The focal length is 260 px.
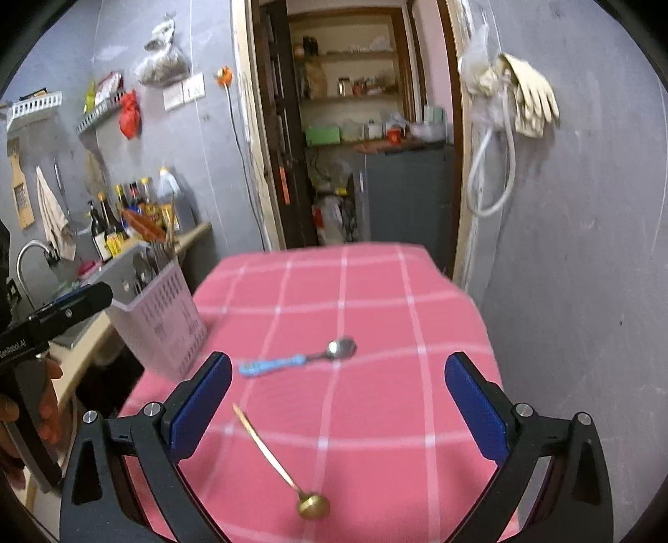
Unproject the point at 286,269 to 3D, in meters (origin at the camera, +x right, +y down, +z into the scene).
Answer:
(-0.091, -0.022, 0.472)

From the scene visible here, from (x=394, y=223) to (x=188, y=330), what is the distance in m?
1.074

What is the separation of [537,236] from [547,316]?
0.762ft

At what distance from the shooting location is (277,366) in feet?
0.996

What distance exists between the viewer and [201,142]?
27.03 inches

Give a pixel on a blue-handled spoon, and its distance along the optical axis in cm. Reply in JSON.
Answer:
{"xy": [292, 359], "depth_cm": 31.0}

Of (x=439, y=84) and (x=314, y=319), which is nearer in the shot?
(x=314, y=319)

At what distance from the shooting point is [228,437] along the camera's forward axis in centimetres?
21.9

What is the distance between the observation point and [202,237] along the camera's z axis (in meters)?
0.885

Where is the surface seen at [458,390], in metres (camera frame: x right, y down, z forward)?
(0.051, 0.045, 0.091)

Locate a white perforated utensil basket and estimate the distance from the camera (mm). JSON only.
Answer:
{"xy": [161, 318], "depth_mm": 267}

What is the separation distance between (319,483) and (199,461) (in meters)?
0.126

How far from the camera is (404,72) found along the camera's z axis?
1386 millimetres

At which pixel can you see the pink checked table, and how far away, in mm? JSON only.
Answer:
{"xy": [376, 293], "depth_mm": 395}

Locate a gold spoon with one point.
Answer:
(314, 506)

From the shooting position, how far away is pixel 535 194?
0.542 metres

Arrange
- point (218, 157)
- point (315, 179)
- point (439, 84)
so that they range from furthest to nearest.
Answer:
1. point (315, 179)
2. point (439, 84)
3. point (218, 157)

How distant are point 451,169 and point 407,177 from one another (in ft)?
0.778

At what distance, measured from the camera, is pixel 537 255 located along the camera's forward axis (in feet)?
1.886

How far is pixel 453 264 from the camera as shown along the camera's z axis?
979 millimetres

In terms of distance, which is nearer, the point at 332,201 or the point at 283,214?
the point at 283,214
